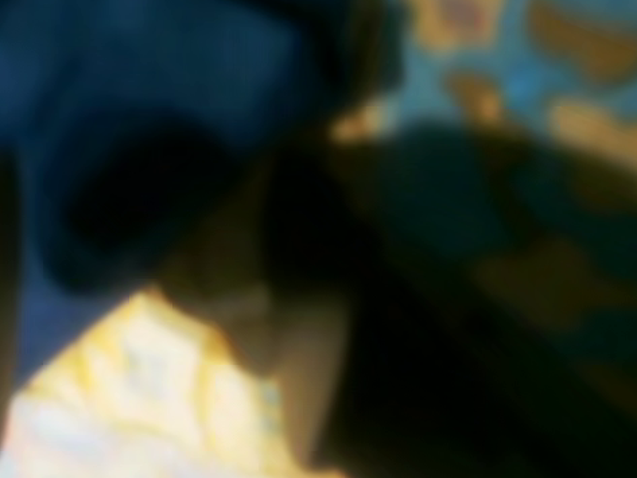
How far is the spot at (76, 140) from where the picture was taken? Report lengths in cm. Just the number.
11.7
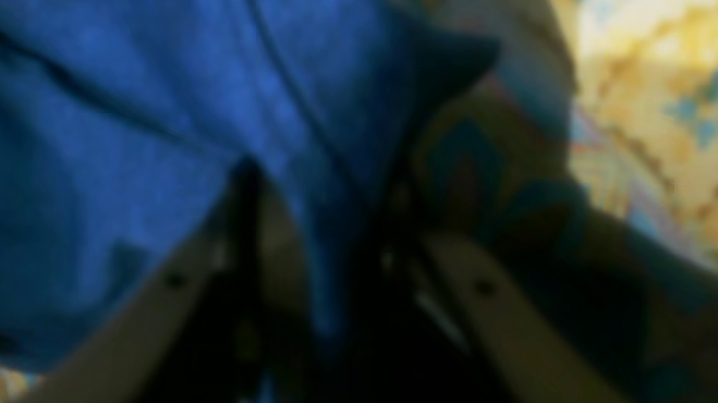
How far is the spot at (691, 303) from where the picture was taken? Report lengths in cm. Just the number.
12.1
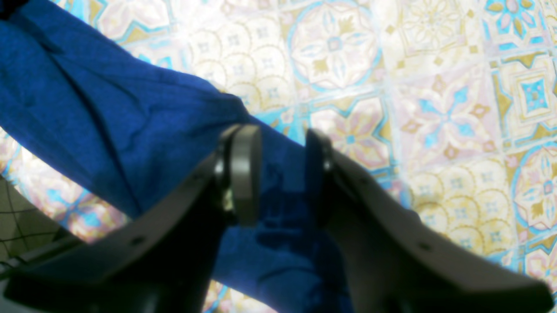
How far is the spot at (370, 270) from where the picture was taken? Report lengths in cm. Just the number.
6.7
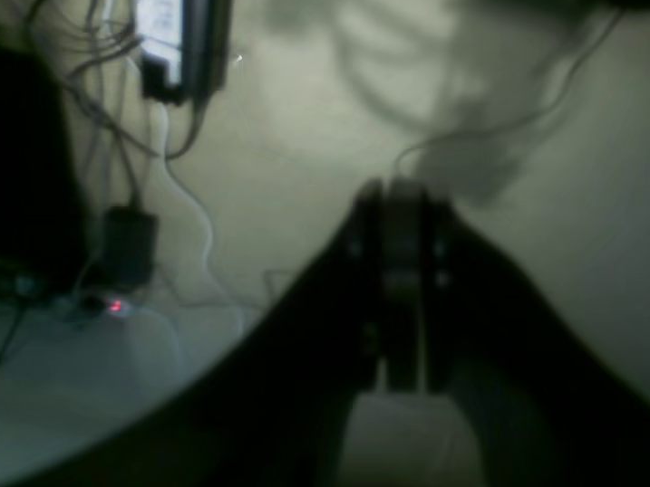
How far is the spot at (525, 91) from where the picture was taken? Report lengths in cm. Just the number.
22.4
